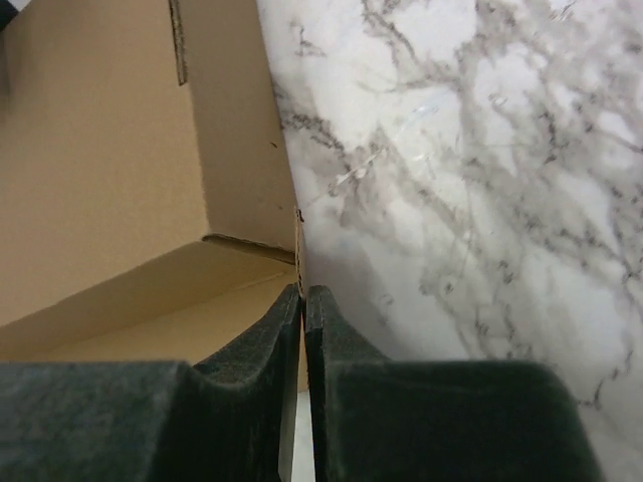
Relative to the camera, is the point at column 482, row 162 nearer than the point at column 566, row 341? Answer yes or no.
No.
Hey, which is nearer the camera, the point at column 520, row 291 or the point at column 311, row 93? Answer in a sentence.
Between the point at column 520, row 291 and the point at column 311, row 93, the one that comes first in depth is the point at column 520, row 291.
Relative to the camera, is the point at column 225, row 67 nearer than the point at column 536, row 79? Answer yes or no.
No.
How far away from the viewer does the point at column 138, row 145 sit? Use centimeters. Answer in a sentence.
The point at column 138, row 145 sits 15.3 cm from the camera.
